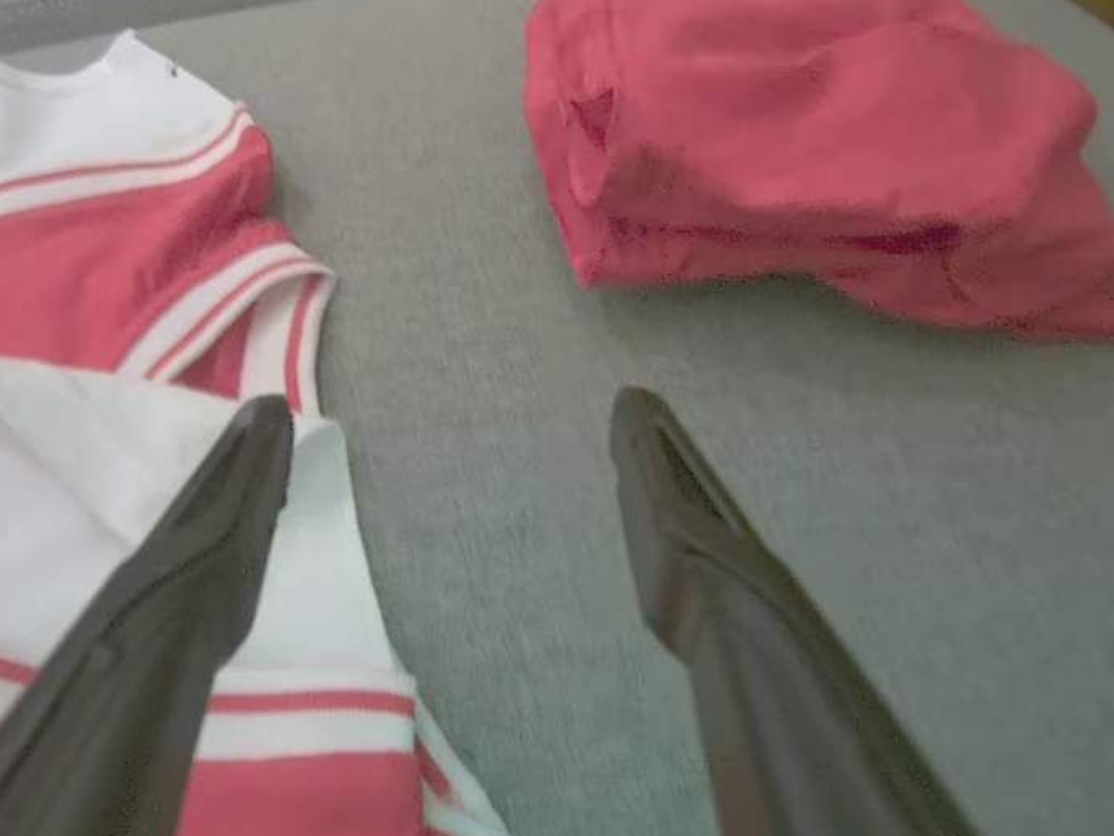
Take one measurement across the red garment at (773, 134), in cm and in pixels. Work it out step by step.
True span: about 14.8 cm
Opposite edges: (525, 104), (1089, 172)
Span in pixels = sqrt((1089 - 525)^2 + (172 - 104)^2) = 568 px
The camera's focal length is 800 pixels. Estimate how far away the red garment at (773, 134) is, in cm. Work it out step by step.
Distance from the camera = focal length * true span / span in pixels = 800 * 14.8 / 568 = 20.8 cm
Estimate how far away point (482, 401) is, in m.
0.20
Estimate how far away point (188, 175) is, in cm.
25.8
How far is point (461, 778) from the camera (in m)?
0.15
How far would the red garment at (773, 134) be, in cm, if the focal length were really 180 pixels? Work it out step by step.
Distance from the camera = focal length * true span / span in pixels = 180 * 14.8 / 568 = 4.7 cm
